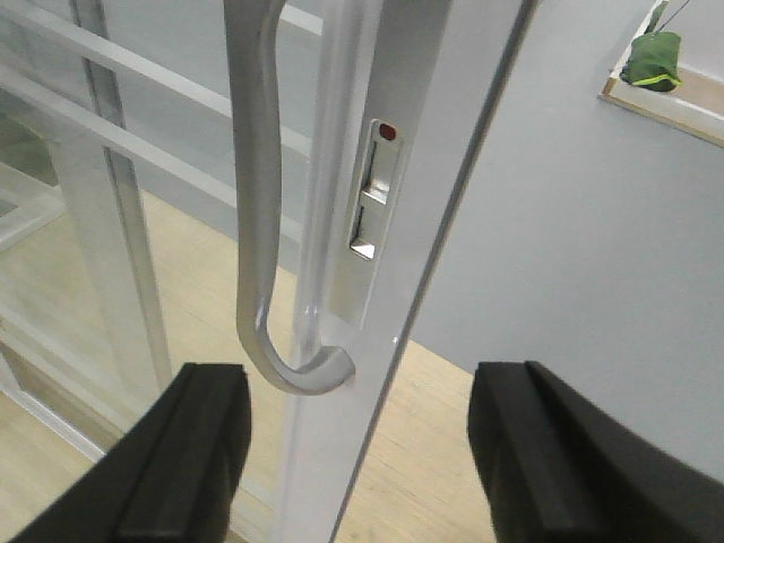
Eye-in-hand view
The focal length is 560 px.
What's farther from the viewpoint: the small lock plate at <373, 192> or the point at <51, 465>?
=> The point at <51, 465>
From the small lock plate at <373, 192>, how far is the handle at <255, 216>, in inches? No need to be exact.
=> About 3 inches
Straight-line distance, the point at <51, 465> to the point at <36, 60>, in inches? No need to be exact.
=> About 34 inches
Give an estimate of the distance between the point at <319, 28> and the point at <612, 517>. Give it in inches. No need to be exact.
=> About 10 inches
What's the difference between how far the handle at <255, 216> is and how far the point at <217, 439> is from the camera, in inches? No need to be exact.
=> About 8 inches
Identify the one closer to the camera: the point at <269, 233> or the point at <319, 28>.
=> The point at <319, 28>
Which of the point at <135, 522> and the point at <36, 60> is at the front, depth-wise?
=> The point at <135, 522>
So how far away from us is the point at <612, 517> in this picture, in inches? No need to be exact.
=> About 3 inches
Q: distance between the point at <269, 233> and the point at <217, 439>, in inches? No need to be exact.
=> About 10 inches
